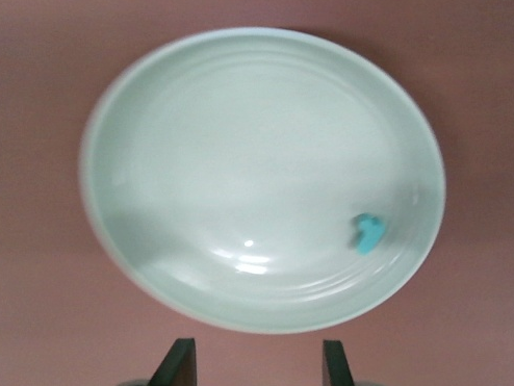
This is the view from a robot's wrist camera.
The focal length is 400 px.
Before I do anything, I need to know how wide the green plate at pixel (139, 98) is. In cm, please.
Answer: 20.6 cm or so.
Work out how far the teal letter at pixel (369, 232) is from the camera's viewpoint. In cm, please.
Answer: It's roughly 25.1 cm from the lens.
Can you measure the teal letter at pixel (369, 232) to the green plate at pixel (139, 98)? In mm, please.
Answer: Best guess: 154 mm.
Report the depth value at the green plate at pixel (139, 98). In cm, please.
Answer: It's roughly 21.4 cm from the lens.
